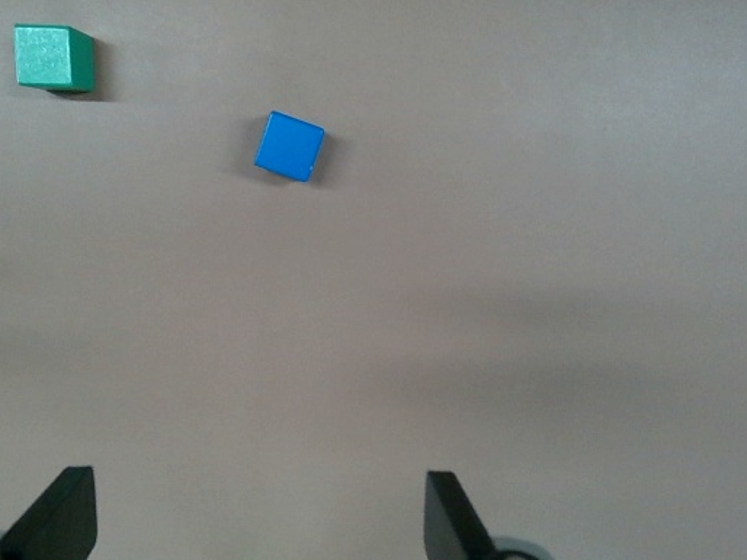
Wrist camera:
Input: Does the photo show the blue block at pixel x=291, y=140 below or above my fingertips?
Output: Above
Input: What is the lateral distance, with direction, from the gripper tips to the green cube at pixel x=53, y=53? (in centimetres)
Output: 19.9 centimetres left
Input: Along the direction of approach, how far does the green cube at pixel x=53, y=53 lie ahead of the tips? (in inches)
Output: 13.4 inches
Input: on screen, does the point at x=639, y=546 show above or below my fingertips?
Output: Below
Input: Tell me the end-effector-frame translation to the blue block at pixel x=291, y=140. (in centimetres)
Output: 0.4 centimetres right, 14.3 centimetres up, 34.8 centimetres forward
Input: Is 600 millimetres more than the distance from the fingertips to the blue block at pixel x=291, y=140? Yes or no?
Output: Yes
